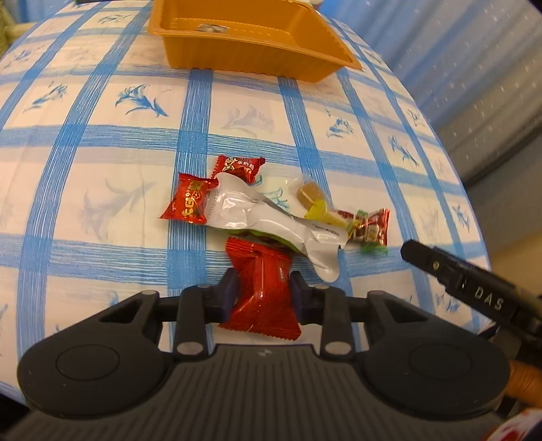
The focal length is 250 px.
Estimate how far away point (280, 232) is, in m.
0.176
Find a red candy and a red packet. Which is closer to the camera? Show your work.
Red candy: at (245, 169), depth ≈ 19.3 cm
Red packet: at (262, 310), depth ≈ 13.3 cm
Depths: 13.3 < 19.3
Closer to the camera: red packet
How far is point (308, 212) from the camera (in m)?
0.200
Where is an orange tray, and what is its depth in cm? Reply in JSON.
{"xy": [249, 26], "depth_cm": 34.9}
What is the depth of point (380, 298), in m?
0.086
